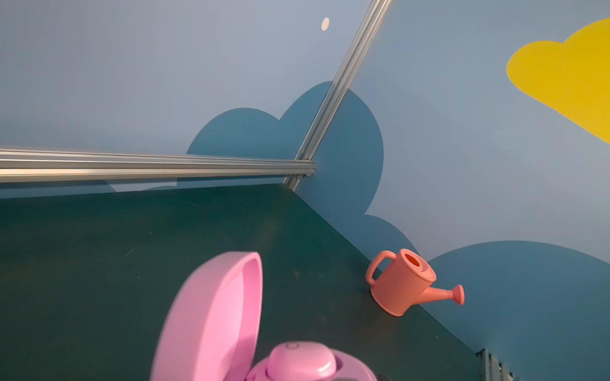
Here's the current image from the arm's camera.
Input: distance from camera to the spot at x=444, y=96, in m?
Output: 0.679 m
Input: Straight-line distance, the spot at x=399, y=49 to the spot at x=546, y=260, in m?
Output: 0.556 m
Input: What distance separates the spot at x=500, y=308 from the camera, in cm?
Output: 63.6 cm
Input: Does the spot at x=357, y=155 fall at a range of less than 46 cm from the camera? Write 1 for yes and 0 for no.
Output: 0
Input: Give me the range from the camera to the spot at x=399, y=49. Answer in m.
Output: 0.722 m
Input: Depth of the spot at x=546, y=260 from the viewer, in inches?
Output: 23.4 in
